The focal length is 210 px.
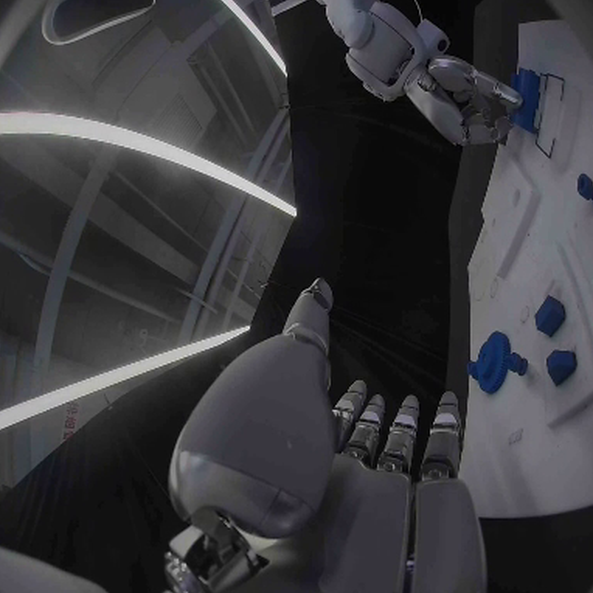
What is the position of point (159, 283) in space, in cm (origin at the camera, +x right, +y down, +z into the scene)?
(-150.3, -14.8, 206.6)

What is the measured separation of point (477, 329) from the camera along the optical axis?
188 millimetres

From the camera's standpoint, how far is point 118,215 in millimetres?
1591

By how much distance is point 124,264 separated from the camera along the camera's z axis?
1775 mm

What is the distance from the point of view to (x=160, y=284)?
208.3 centimetres

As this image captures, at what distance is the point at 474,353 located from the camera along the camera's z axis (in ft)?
0.601

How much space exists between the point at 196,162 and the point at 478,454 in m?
1.916

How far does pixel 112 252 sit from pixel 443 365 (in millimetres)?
2774

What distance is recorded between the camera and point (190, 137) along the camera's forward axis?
2098mm

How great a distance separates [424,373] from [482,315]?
933 millimetres

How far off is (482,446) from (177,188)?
266.9cm

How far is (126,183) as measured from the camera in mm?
1645

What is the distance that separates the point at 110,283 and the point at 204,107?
191.1 cm

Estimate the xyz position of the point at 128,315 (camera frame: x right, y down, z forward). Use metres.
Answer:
(-1.829, 0.119, 1.893)

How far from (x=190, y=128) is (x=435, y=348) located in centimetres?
289.7

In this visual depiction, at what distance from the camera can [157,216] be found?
1959 millimetres

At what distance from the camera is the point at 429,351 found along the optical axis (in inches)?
39.25

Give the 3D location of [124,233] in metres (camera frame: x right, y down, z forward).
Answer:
(-1.668, -0.538, 1.676)
